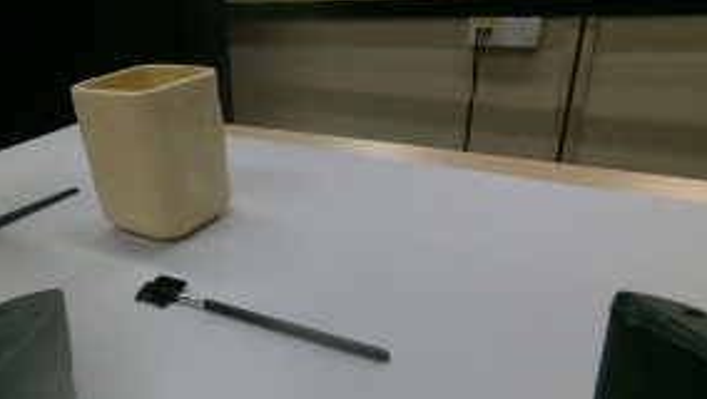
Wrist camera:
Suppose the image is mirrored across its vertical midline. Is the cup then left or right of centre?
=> right
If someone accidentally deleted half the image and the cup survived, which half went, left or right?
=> right
